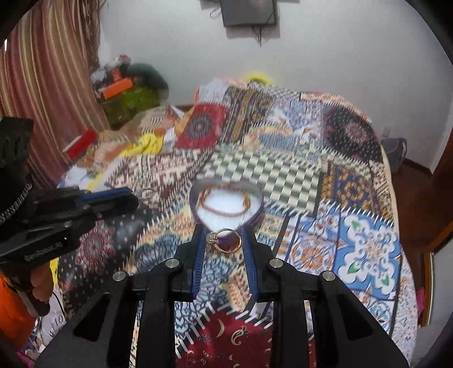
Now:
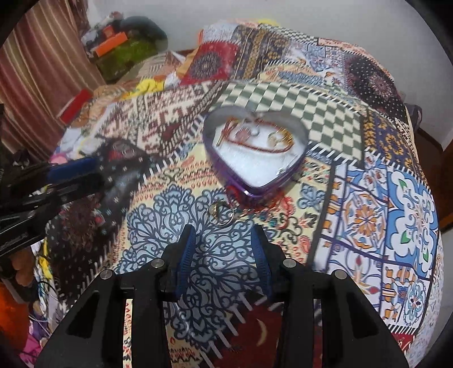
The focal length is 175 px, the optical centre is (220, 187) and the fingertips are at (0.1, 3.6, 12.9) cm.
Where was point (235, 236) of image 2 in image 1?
[207, 267]
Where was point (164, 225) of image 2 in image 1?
[161, 258]
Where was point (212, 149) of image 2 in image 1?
[195, 209]
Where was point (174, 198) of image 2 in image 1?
[168, 241]
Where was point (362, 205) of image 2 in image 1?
[309, 247]
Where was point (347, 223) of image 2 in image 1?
[293, 260]
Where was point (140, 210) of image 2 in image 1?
[145, 247]
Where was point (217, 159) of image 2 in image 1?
[197, 217]
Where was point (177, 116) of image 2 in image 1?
[173, 180]
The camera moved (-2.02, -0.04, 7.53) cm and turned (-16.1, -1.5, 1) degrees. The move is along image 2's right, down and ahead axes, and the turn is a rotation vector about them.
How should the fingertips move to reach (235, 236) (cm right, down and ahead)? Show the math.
Match in image 1: (207, 267)
Lens distortion: too large to triangulate
Depth by eye: about 13.2 cm
Right of the camera = (x - centre x) * depth / focal length = (235 - 220) * 13.2 / 175 = 1.1 cm
Down from the camera = (y - centre y) * depth / focal length = (236 - 187) * 13.2 / 175 = 3.7 cm
From the fingertips = (right, down, depth) - fingertips = (1.1, 3.7, 13.2) - (0.1, 3.6, 12.9) = (1.0, 0.1, 0.3) cm
Between the fingers? yes
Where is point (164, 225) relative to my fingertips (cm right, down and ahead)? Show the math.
Match in image 1: (161, 258)
Lens distortion: too large to triangulate
Depth by eye: about 13.7 cm
Right of the camera: about -4.6 cm
Down from the camera: about 3.2 cm
From the fingertips = (right, down, depth) - fingertips = (-4.6, 3.2, 13.7) - (0.1, 3.6, 12.9) = (-4.7, -0.4, 0.8) cm
Between the fingers? maybe
